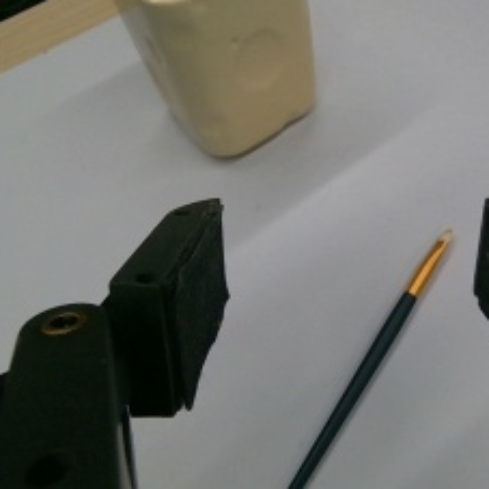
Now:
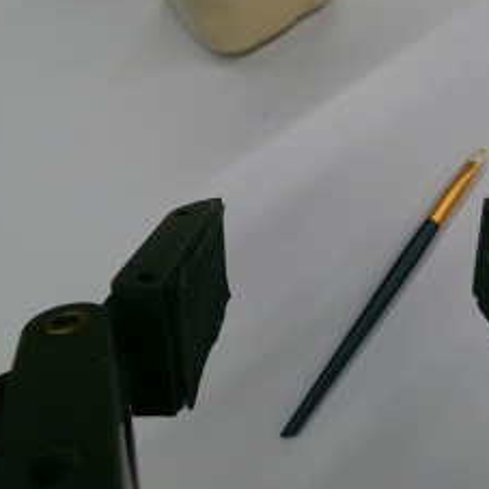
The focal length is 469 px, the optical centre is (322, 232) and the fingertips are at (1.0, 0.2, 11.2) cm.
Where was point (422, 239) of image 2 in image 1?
[402, 309]
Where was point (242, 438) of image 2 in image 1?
out of view
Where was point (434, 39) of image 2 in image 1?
[402, 138]
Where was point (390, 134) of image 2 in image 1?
[368, 220]
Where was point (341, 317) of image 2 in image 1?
[332, 386]
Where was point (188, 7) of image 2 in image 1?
[190, 120]
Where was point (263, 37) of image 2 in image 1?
[255, 142]
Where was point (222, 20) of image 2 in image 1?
[219, 128]
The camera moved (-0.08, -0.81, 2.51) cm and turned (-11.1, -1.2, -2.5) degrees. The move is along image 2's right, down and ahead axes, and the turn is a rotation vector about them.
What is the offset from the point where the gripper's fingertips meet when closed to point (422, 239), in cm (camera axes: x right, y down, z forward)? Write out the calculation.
Match in image 1: (402, 309)
Lens distortion: small
With the camera's turn undone = (402, 309) rotated by (11.1, 1.2, 2.5) degrees = (410, 221)
Shift in y = 221 − 239 = -18 px
Pixels from centre = 221 − 232 = -11 px
Depth = (focal length × move down − pixels from centre × move ahead) / shift = (469 × (-0.81) − (-11) × 2.51) / (-18) = (-379.89 − (-27.61)) / (-18) = -352.28 / (-18) = 19.6 cm
Right of the camera = (x − centre x) × depth / focal length = (422 − 322) × 19.6 / 469 = 4.2 cm
Down from the camera = (y − centre y) × depth / focal length = (239 − 232) × 19.6 / 469 = 0.3 cm
Offset = (right, down, depth) − fingertips = (4.2, 0.3, 19.6) − (1.0, 0.2, 11.2) = (3.2, 0.1, 8.4) cm
Is that point where the fingertips would close? no
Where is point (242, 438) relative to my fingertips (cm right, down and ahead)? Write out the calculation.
Match in image 1: out of view, so can't triangulate
Depth by eye ≈ 18.6 cm
Right of the camera = (x − centre x) × depth / focal length = (242 − 322) × 18.6 / 469 = -3.2 cm
Down from the camera = (y − centre y) × depth / focal length = (438 − 232) × 18.6 / 469 = 8.2 cm
Offset = (right, down, depth) − fingertips = (-3.2, 8.2, 18.6) − (1.0, 0.2, 11.2) = (-4.2, 8.0, 7.4) cm
Is that point where the fingertips would close? no
